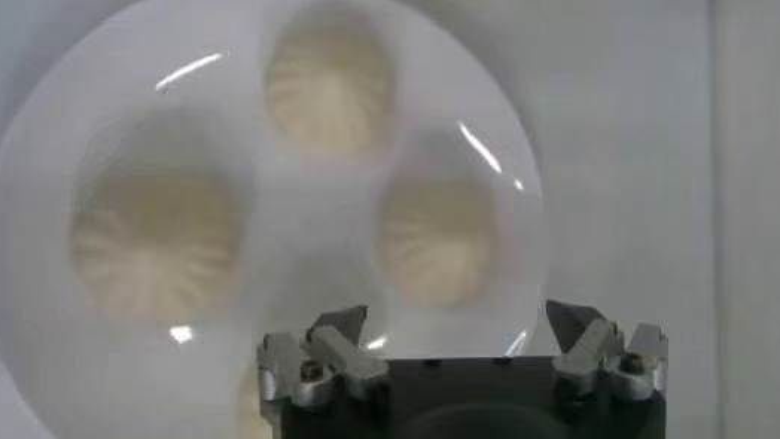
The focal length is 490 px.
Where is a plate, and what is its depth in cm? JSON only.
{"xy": [54, 106], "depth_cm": 24.9}
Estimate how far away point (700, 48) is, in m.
0.44
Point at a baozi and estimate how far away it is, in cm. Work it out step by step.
Location: (435, 235)
Opposite edges: (436, 179), (436, 305)
Apparent size = 305 - 179 = 126 px
True size ≈ 8.7 cm
Distance from the camera = focal length * true size / apparent size = 490 * 8.7 / 126 = 33.8 cm
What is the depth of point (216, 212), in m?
0.28
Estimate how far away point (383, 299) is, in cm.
32.5
